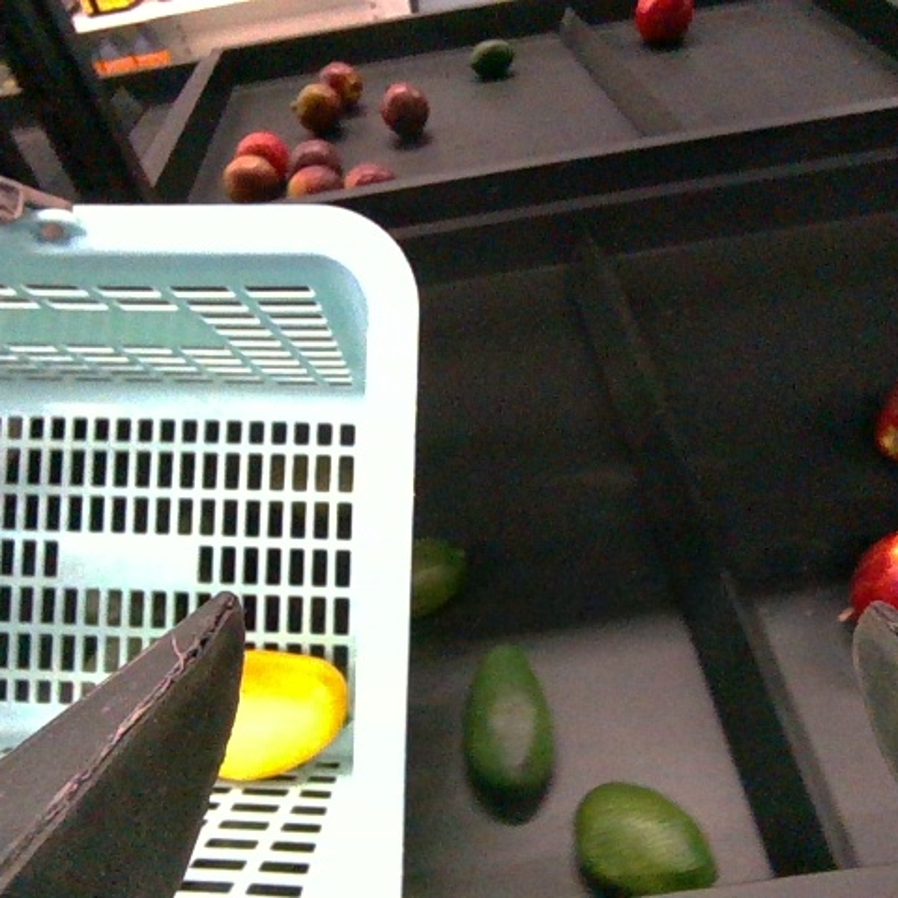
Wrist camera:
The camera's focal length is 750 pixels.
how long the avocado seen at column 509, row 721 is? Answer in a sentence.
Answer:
My estimate is 10.1 cm.
